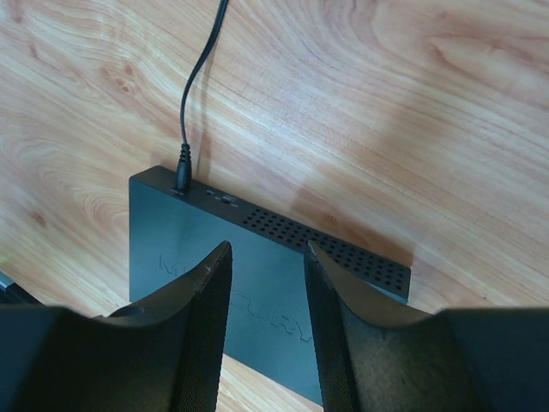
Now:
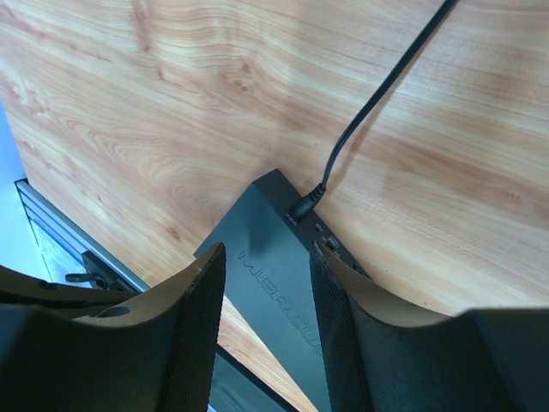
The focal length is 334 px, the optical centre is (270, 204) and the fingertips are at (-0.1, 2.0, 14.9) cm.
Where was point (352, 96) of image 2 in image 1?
[223, 119]
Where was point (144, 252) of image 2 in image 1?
[1, 237]
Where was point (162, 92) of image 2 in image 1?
[35, 70]
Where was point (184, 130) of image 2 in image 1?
[58, 115]
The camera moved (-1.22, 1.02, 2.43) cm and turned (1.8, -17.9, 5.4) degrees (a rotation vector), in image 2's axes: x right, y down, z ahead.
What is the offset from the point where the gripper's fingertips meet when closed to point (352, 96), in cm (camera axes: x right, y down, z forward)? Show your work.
Match in image 1: (223, 119)
Lens distortion: small
Without the rotation = (223, 119) rotated by (-1.8, 17.9, -5.4) degrees = (321, 130)
Shift in y = 130 - 96 = 34 px
Pixels from centre = 130 - 204 = -74 px
Depth = (focal length * move down - pixels from centre * move ahead) / shift = (334 * 1.02 - (-74) * 2.43) / 34 = (340.68 - (-179.82)) / 34 = 520.5 / 34 = 15.3 cm
Right of the camera = (x - centre x) * depth / focal length = (352 - 270) * 15.3 / 334 = 3.8 cm
Down from the camera = (y - centre y) * depth / focal length = (96 - 204) * 15.3 / 334 = -4.9 cm
From the fingertips = (right, down, depth) - fingertips = (3.8, -4.9, 15.3) - (-0.1, 2.0, 14.9) = (3.9, -6.9, 0.4) cm
Would closing now pinch that exact spot? no
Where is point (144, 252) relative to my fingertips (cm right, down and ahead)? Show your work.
Match in image 1: (1, 237)
Lens distortion: small
Without the rotation = (1, 237) rotated by (-1.8, 17.9, -5.4) degrees = (145, 258)
Shift in y = 258 - 252 = 6 px, too small to triangulate
Depth by eye ≈ 36.4 cm
Right of the camera ≈ -13.9 cm
Down from the camera ≈ 5.3 cm
From the fingertips = (right, down, depth) - fingertips = (-13.9, 5.3, 36.4) - (-0.1, 2.0, 14.9) = (-13.8, 3.3, 21.5) cm
Would closing now pinch that exact spot? no
